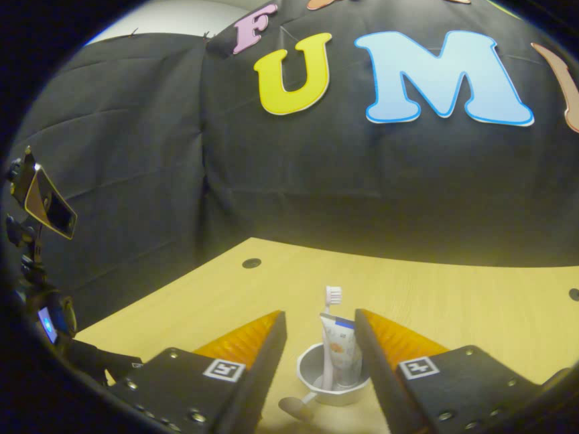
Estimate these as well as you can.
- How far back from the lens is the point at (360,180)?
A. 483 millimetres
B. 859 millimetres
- A. 483 millimetres
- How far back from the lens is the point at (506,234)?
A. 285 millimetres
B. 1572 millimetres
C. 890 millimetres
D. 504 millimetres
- A. 285 millimetres
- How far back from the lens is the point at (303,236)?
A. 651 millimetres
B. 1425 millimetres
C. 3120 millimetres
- A. 651 millimetres
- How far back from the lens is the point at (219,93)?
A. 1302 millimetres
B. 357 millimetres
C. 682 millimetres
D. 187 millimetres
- C. 682 millimetres
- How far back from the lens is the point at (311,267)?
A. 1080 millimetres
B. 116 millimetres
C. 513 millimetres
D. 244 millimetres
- C. 513 millimetres
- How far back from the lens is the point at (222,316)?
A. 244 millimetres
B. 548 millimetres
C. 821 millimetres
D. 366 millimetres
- D. 366 millimetres
